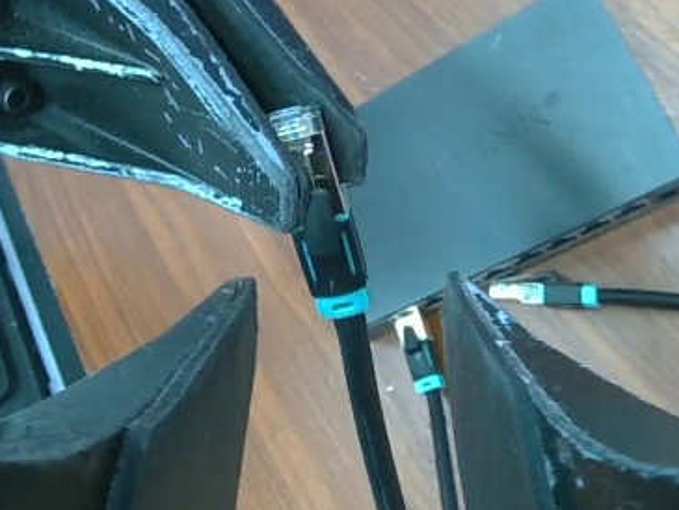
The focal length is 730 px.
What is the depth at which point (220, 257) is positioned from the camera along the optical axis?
403 millimetres

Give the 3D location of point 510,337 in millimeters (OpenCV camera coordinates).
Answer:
(26, 13, 114)

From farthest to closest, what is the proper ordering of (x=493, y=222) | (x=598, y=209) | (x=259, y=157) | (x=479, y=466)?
(x=493, y=222) > (x=598, y=209) > (x=259, y=157) > (x=479, y=466)

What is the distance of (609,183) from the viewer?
276mm

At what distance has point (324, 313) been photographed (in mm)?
147

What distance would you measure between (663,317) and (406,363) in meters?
0.111

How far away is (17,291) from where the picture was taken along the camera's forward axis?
1.607ft

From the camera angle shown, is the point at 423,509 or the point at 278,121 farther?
the point at 423,509

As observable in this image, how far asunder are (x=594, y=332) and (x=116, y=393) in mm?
241

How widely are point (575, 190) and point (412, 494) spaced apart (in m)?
0.146

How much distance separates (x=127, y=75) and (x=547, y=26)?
22.0 centimetres

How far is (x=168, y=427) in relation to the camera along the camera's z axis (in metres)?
0.080

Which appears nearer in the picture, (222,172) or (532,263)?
(222,172)

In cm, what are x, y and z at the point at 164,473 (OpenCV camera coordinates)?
(-1.8, 2.2, 7.5)

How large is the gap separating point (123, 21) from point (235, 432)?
0.073 metres

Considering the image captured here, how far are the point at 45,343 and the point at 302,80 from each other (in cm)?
38.6

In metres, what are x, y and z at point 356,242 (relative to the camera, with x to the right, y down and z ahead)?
(0.003, -0.002, 0.142)

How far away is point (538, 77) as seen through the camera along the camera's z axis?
0.982 feet

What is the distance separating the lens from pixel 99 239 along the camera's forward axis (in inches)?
18.00

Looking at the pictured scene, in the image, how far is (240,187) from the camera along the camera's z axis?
133mm

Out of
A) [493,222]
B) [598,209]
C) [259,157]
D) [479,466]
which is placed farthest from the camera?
[493,222]

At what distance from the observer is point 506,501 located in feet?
0.274

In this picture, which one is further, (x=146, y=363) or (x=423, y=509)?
(x=423, y=509)
